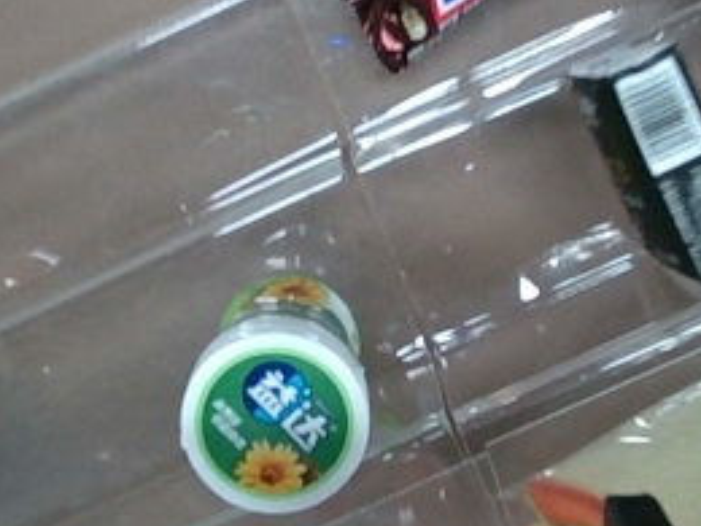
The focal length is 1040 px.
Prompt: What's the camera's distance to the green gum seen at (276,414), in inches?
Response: 12.2 in

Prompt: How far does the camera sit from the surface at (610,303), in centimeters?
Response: 47.3 cm

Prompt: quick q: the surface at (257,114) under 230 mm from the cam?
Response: no

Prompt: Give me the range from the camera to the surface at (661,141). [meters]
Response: 0.318 m

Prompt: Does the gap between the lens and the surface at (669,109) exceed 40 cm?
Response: no

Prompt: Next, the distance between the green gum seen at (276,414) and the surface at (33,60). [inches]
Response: 9.1 in

